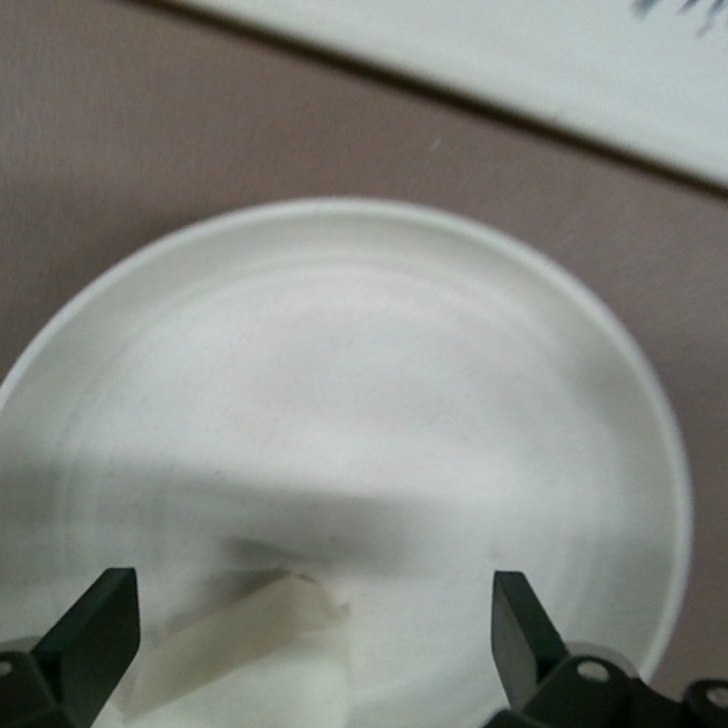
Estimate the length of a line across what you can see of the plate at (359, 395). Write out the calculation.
Physical span ≈ 20.5 cm
Edges: (3, 382), (689, 550)
Span in pixels = √((689 - 3)² + (550 - 382)²) = 706 px
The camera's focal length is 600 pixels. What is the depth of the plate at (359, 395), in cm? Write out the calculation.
Depth = focal length · physical span / span in pixels = 600 · 20.5 / 706 = 17.4 cm
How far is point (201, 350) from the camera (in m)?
0.17
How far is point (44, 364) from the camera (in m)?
0.16
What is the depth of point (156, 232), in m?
0.17
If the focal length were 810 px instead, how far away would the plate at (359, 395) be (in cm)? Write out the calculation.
Depth = focal length · physical span / span in pixels = 810 · 20.5 / 706 = 23.5 cm
